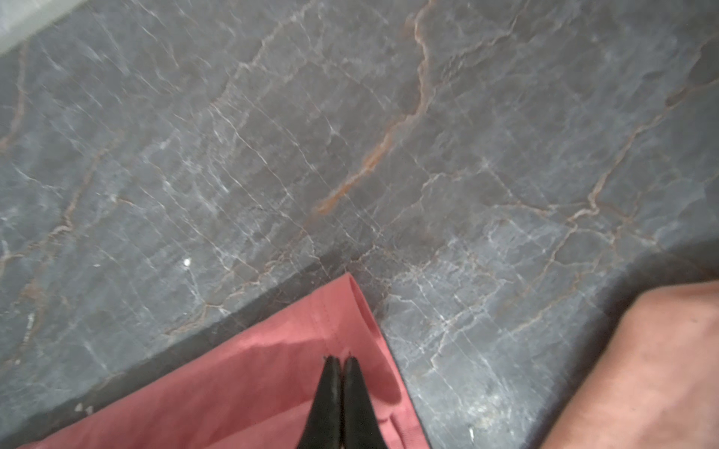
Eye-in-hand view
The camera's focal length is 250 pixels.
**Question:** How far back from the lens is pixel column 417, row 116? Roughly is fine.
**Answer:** 130 mm

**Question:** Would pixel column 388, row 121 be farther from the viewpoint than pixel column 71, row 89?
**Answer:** no

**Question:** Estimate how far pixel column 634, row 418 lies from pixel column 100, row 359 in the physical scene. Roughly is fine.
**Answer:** 274 mm

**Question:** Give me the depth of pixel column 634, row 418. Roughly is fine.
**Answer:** 106 mm

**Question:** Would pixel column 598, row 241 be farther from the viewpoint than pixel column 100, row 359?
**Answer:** no

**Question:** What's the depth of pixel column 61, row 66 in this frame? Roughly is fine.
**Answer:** 153 mm

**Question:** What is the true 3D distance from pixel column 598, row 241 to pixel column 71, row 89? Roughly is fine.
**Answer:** 301 mm

